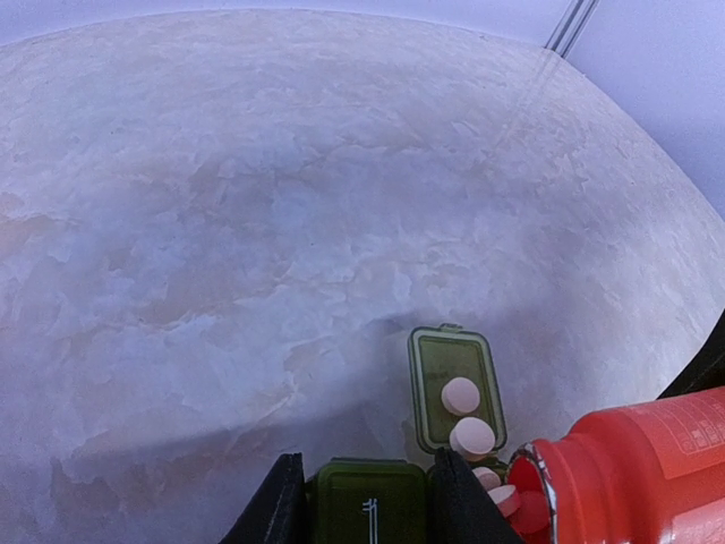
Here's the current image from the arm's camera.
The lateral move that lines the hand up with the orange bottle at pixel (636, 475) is 4.7 cm to the right.
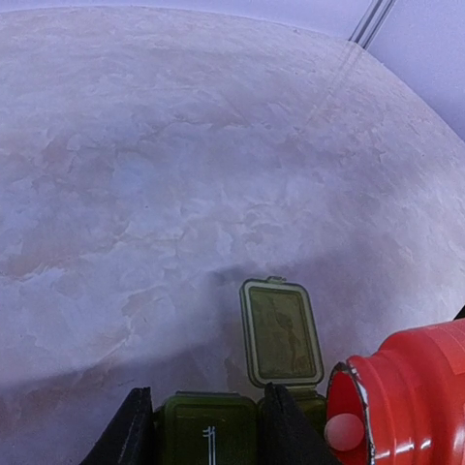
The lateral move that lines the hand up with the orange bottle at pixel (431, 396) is 4.8 cm to the right.
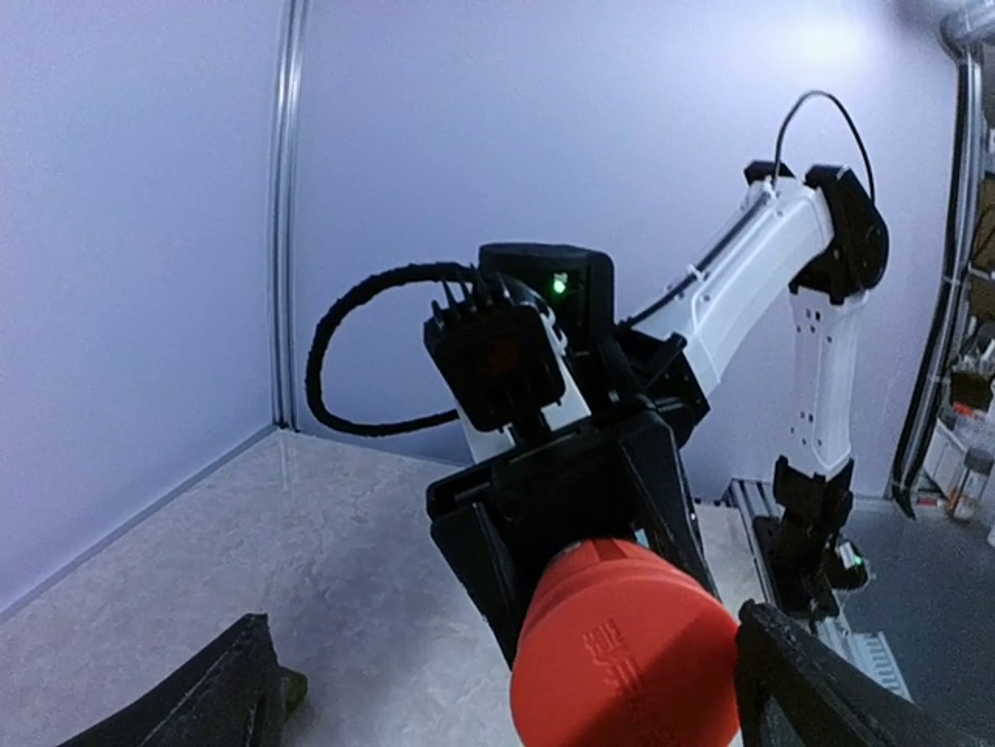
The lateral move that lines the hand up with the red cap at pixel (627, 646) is 2.4 cm to the right.
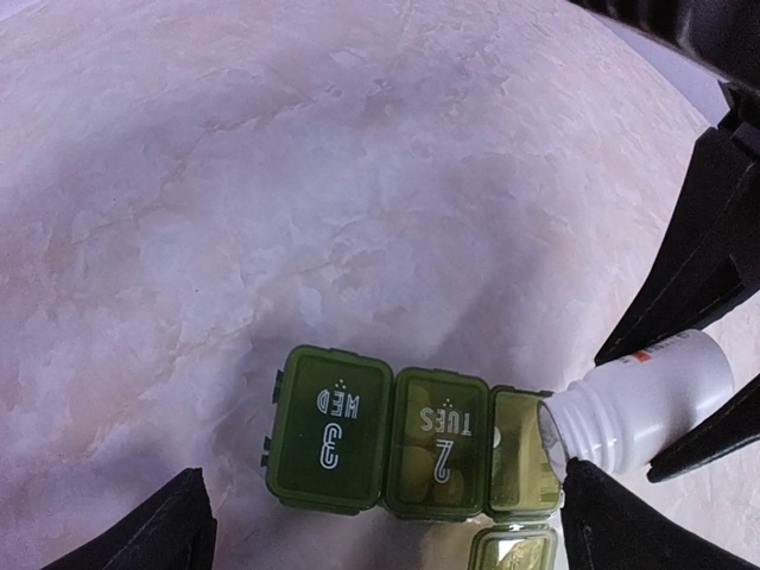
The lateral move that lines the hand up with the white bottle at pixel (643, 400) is 6.5 cm to the right.
